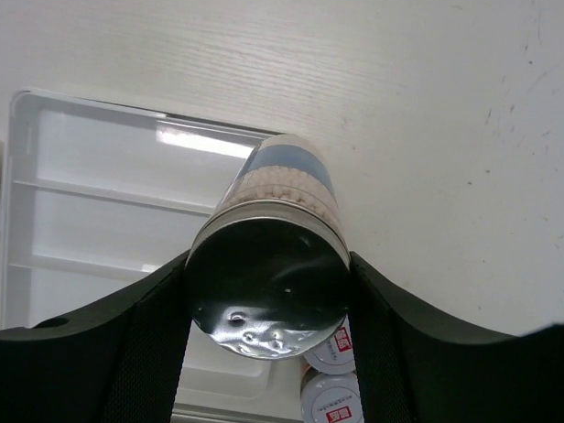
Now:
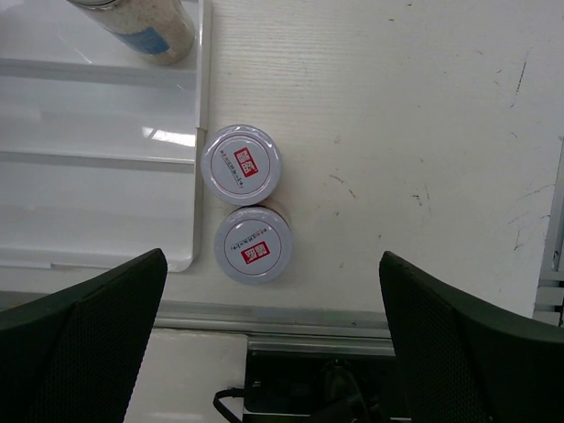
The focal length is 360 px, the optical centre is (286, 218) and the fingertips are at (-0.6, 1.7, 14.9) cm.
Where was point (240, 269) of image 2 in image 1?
out of view
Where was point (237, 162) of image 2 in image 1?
[334, 339]
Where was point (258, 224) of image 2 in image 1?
[344, 391]
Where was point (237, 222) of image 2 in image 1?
[326, 388]
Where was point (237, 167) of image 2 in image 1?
[333, 342]
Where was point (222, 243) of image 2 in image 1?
[310, 404]
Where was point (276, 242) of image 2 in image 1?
[359, 407]
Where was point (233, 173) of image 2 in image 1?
[329, 347]
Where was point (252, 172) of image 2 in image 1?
[346, 348]
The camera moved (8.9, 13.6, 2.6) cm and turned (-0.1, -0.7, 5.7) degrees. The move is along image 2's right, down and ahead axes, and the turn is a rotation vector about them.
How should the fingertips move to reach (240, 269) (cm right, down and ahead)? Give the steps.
In image 1: out of view, so can't triangulate
Estimated depth ≈ 28.1 cm
Right of the camera = (x - centre x) * depth / focal length = (240 - 286) * 28.1 / 360 = -3.6 cm
Down from the camera = (y - centre y) * depth / focal length = (269 - 218) * 28.1 / 360 = 4.0 cm
Offset = (right, down, depth) - fingertips = (-3.6, 4.0, 28.1) - (-0.6, 1.7, 14.9) = (-3.0, 2.3, 13.2) cm
Would closing now pinch that exact spot? no
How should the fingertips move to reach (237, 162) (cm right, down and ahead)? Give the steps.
In image 1: (334, 339)
Lens distortion: small
Corrected for the turn = (334, 339) rotated by (0.1, 0.7, -5.7) degrees = (350, 333)
Shift in y = 333 - 162 = 171 px
Pixels from centre = 333 - 218 = 115 px
Depth = (focal length * move down - pixels from centre * move ahead) / shift = (360 * 13.6 - 115 * 2.6) / 171 = (4896 - 299) / 171 = 4597 / 171 = 26.9 cm
Right of the camera = (x - centre x) * depth / focal length = (237 - 286) * 26.9 / 360 = -3.7 cm
Down from the camera = (y - centre y) * depth / focal length = (162 - 218) * 26.9 / 360 = -4.2 cm
Offset = (right, down, depth) - fingertips = (-3.7, -4.2, 26.9) - (-0.6, 1.7, 14.9) = (-3.1, -5.9, 12.0) cm
Would closing now pinch that exact spot? no
